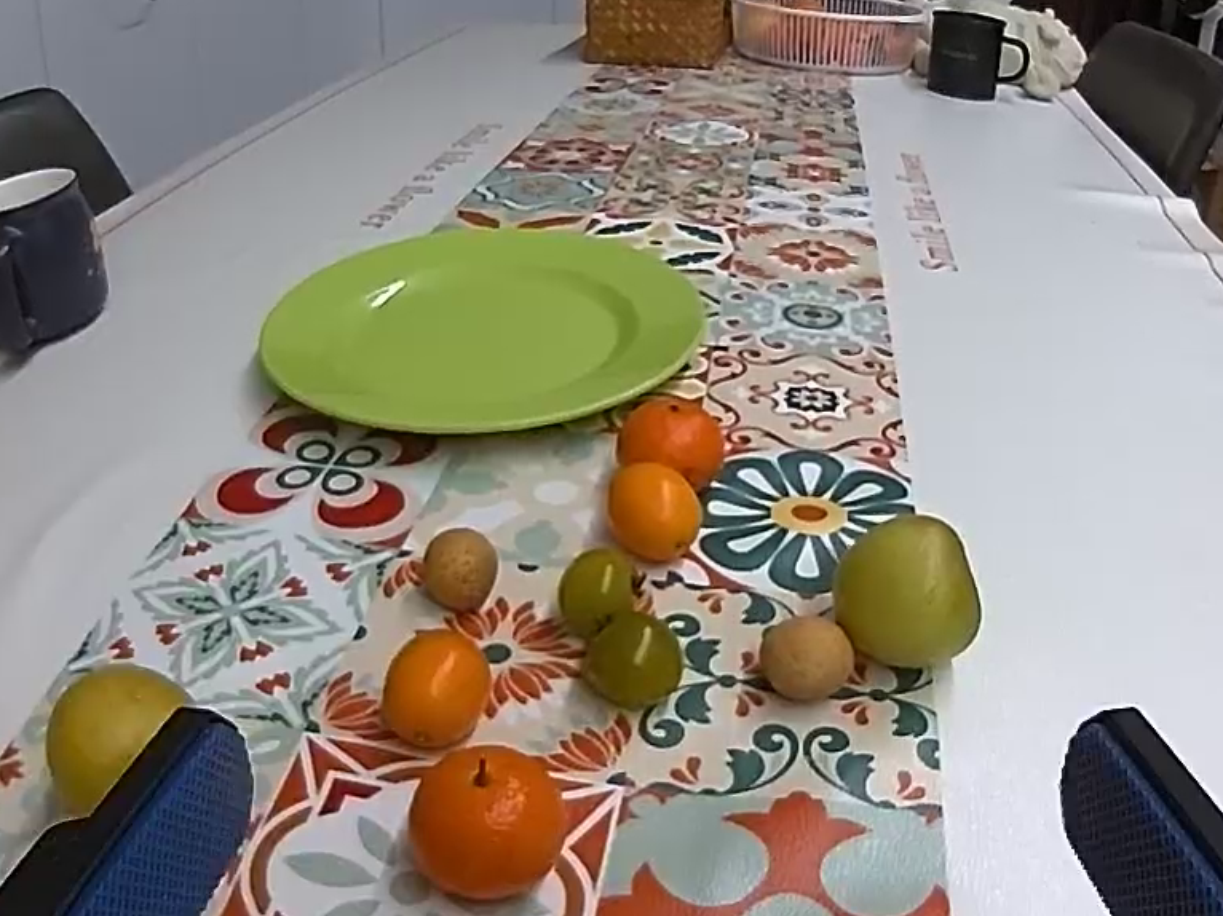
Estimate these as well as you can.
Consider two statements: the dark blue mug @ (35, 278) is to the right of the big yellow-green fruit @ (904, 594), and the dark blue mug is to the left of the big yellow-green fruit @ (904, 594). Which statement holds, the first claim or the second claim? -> the second claim
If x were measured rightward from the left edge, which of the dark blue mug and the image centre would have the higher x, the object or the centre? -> the centre
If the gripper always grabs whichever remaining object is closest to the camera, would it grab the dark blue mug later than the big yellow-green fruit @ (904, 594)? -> yes
